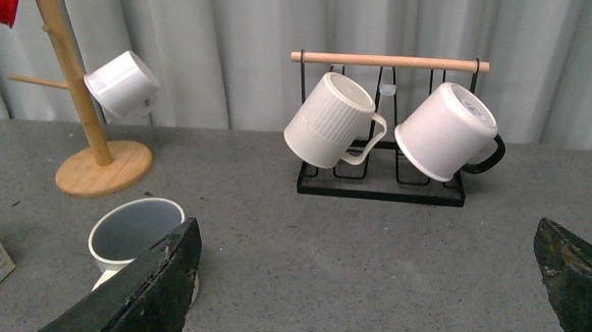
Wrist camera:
Q: Does the dark handle appear on the left or right relative to the tool tip?
A: right
Q: So how far away from us is the dark handle in this picture? No need to be exact.
A: roughly 20 inches
